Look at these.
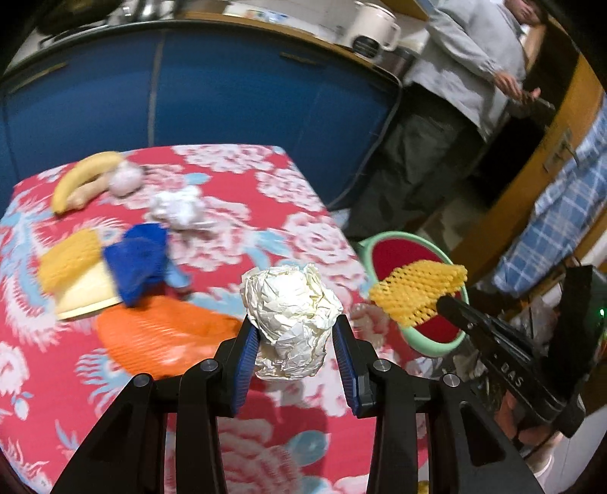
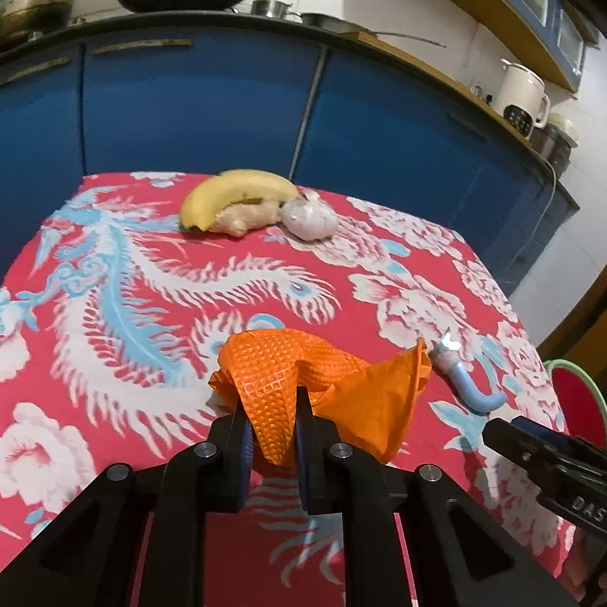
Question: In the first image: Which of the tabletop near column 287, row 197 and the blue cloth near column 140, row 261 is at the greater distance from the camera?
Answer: the tabletop

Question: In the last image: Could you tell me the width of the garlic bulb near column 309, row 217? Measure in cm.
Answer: about 4.9 centimetres

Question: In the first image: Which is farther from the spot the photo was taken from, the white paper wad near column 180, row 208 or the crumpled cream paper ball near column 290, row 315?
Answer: the white paper wad

